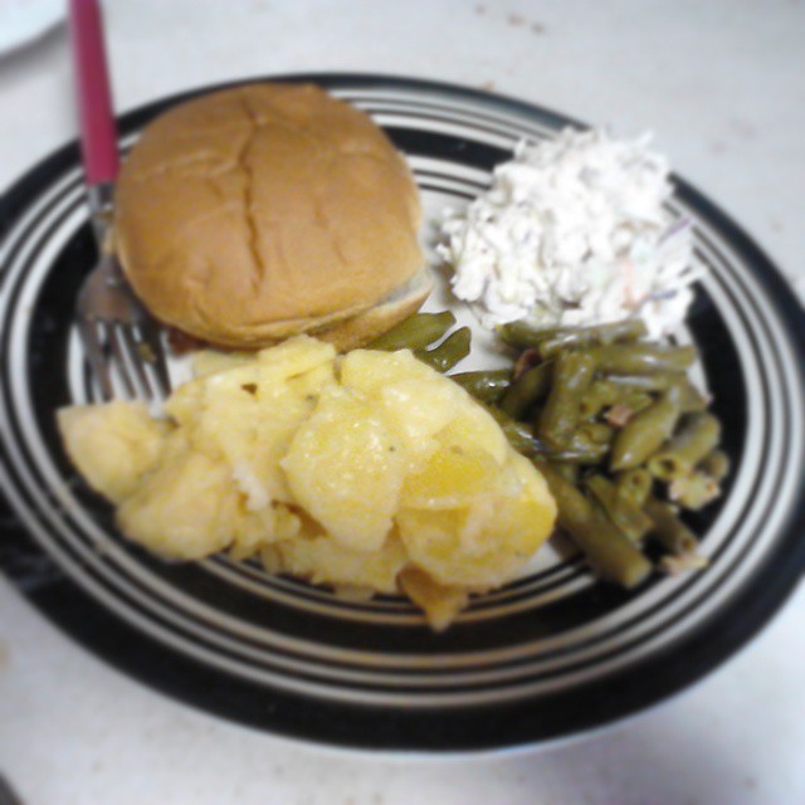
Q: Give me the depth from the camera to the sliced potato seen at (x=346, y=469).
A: 30.3 centimetres
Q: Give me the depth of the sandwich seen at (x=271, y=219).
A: 36.7 centimetres
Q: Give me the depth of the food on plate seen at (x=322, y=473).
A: 30.4 centimetres
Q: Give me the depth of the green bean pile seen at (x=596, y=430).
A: 37.1 centimetres
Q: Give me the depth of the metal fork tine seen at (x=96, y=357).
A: 35.7 centimetres
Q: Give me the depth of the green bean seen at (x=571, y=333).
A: 34.6 centimetres
